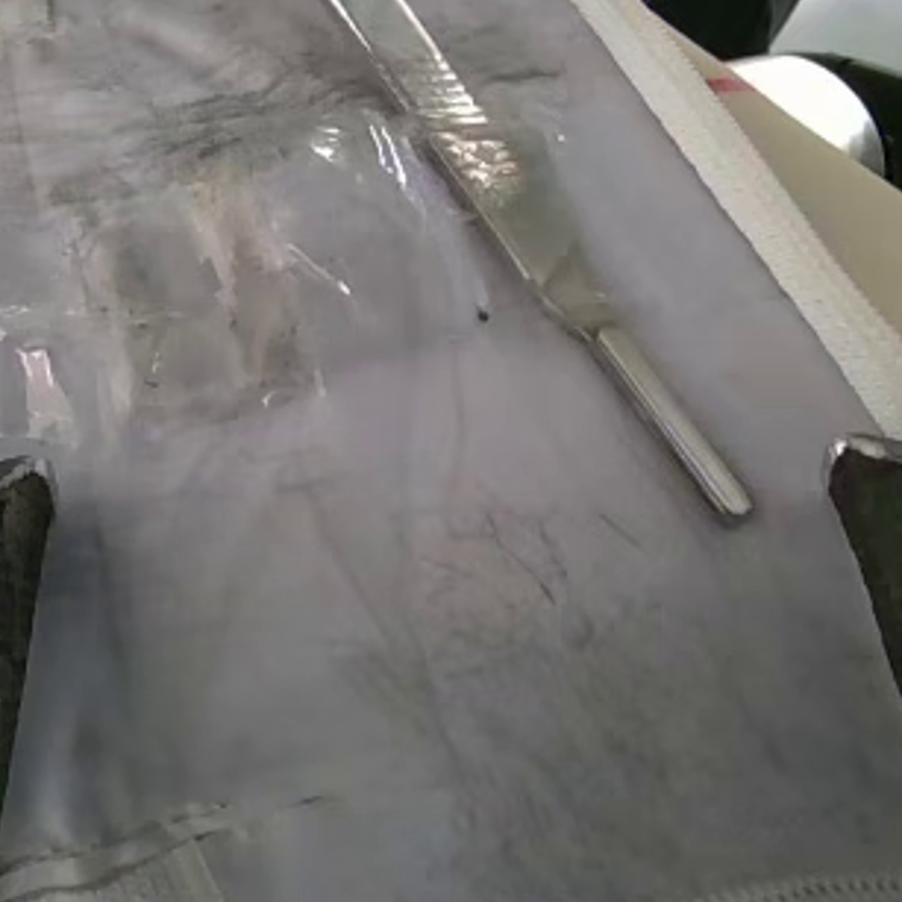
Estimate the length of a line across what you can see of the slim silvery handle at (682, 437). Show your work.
True size ≈ 2.2 cm
Edges: (602, 329), (742, 518)
Size in pixels = √((742 − 602)² + (518 − 329)²) = 235 px
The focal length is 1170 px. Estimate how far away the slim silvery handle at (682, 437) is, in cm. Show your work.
Depth = focal length × true size / size in pixels = 1170 × 2.2 / 235 = 11.0 cm
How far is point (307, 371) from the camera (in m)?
0.11
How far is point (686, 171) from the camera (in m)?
0.13
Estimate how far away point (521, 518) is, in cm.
10.1
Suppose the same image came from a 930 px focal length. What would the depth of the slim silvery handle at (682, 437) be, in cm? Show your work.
Depth = focal length × true size / size in pixels = 930 × 2.2 / 235 = 8.7 cm
